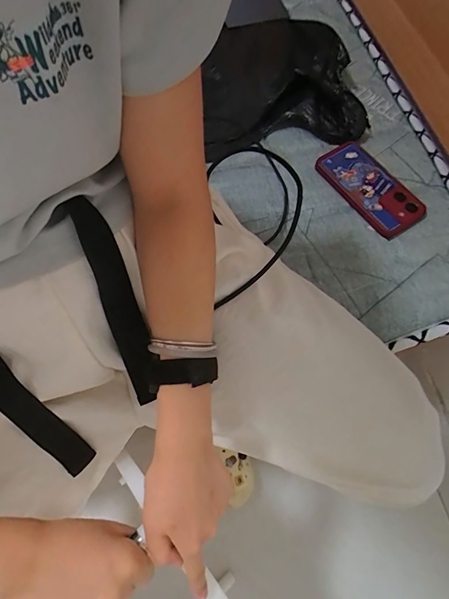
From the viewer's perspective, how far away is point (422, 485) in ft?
1.206

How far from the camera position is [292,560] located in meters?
0.700

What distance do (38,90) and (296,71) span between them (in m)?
0.506

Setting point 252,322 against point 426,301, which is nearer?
point 252,322

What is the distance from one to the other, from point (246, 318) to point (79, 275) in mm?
163

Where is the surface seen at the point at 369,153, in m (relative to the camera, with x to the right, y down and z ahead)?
(0.221, -0.222, 0.533)

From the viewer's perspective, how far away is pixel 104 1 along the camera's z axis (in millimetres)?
155

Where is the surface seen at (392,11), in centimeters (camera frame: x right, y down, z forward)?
(27.4, -46.9, 57.0)

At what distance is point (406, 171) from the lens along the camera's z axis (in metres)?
0.536

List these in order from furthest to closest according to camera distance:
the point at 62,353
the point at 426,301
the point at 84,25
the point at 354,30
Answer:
the point at 354,30 → the point at 426,301 → the point at 62,353 → the point at 84,25

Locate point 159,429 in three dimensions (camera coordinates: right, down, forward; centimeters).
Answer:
(-5.4, 10.8, 29.1)

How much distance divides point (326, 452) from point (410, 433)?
0.092 meters

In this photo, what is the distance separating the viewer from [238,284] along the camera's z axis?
0.362m

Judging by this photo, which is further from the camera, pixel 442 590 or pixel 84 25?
pixel 442 590

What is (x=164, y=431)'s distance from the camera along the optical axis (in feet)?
0.953

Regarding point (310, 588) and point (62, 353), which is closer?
point (62, 353)

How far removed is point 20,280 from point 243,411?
0.244 metres

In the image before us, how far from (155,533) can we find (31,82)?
0.311 meters

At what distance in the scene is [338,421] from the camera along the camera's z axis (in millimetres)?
361

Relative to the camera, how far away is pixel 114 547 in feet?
0.891

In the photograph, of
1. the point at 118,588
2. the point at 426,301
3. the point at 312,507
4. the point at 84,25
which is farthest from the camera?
the point at 312,507

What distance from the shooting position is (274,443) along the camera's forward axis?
0.384m

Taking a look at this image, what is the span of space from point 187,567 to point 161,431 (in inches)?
4.66
